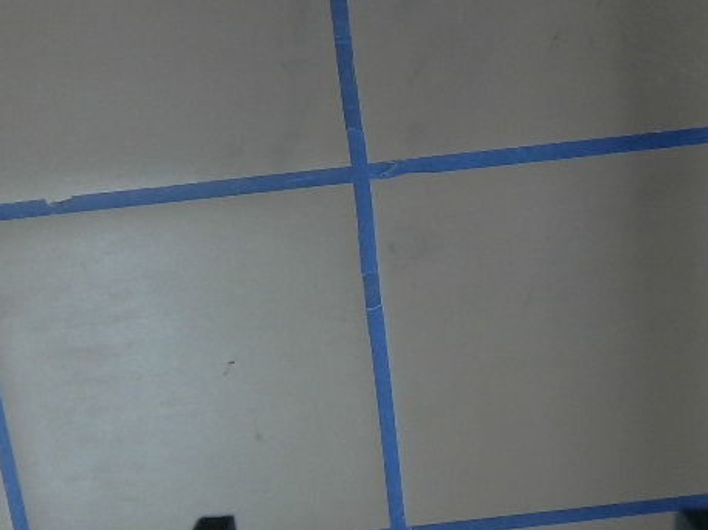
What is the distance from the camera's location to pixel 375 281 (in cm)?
44.7

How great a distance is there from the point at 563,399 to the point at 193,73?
1.001ft

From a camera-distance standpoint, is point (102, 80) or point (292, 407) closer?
point (102, 80)

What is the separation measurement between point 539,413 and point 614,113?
0.19 metres

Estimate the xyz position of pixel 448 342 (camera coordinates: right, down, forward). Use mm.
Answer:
(60, 49, 451)

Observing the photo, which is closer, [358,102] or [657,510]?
[358,102]

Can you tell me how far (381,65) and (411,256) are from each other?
0.12m

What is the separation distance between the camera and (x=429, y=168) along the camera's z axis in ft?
1.42

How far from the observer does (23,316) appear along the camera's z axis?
1.503 feet

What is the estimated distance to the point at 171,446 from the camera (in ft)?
1.54

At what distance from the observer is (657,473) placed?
18.12 inches

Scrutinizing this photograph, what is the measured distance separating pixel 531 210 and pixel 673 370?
14.0 centimetres

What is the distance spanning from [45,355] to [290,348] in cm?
15.3

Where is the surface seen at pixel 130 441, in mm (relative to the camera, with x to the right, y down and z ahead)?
(-143, 114, 470)

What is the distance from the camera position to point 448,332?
0.45 meters

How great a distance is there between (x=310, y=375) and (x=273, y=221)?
101 millimetres

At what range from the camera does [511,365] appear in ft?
1.48

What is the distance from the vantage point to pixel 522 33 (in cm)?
41.9

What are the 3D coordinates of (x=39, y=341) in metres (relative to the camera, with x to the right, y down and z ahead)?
(-0.196, 0.048, 0.461)

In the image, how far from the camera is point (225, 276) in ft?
1.47
